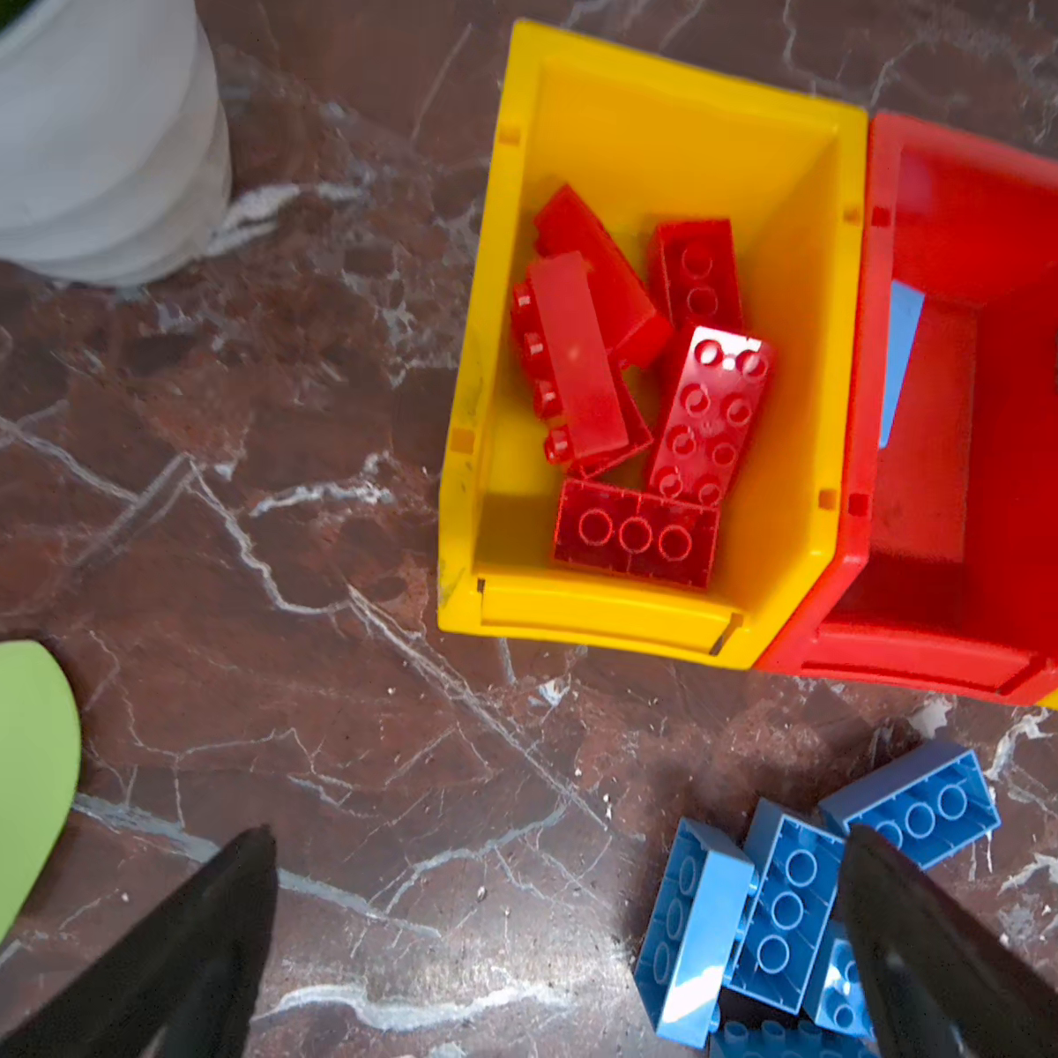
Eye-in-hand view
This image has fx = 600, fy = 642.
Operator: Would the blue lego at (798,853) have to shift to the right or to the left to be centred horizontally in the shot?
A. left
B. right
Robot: A
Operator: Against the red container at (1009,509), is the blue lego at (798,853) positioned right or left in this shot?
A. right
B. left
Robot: B
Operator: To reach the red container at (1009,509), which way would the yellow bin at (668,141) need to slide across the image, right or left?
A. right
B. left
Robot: A
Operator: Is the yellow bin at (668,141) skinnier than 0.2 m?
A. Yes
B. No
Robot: A
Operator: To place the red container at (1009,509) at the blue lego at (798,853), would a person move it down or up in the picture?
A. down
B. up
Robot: A
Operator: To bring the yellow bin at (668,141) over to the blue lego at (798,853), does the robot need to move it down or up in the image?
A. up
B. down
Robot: B
